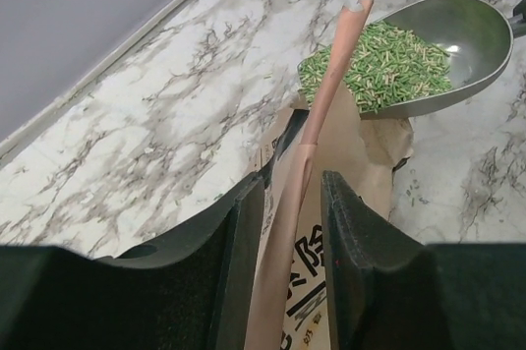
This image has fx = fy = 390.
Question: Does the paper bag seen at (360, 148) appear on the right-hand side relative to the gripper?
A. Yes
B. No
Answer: A

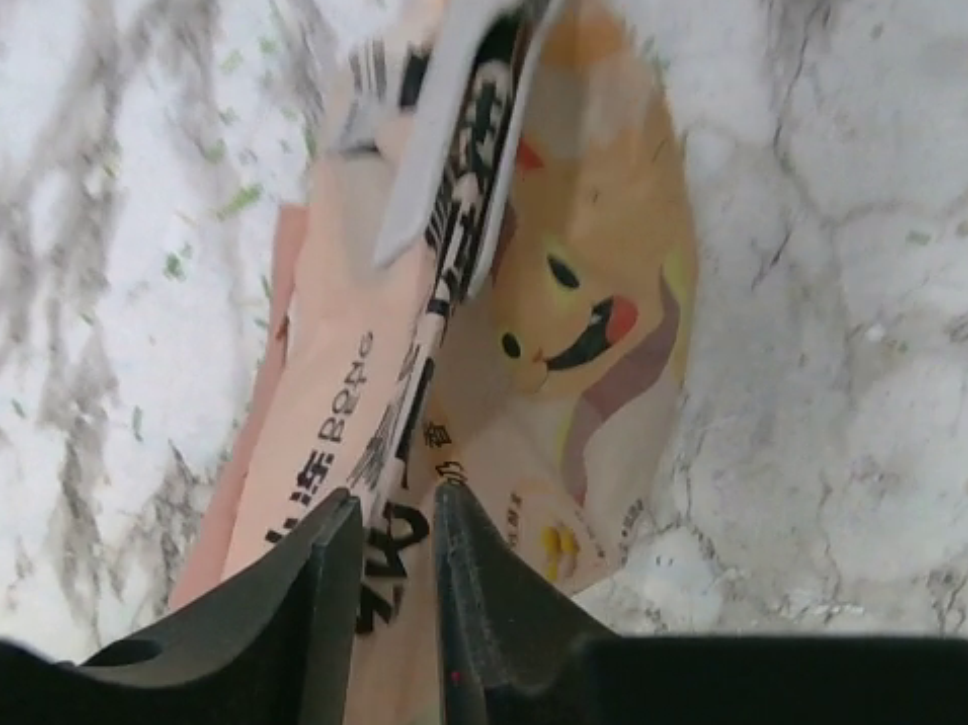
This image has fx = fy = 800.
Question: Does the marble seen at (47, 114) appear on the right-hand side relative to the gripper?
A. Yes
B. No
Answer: B

